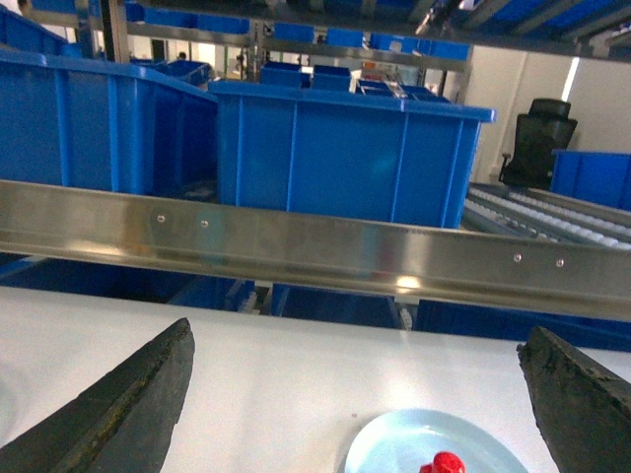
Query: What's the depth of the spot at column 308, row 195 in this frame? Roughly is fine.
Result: roughly 50 cm
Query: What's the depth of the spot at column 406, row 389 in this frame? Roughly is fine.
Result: roughly 49 cm
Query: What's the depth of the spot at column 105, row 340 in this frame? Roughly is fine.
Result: roughly 51 cm
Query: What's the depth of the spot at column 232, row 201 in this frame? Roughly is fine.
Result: roughly 51 cm
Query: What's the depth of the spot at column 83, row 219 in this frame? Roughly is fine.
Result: roughly 51 cm
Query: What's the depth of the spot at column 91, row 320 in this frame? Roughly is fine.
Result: roughly 54 cm
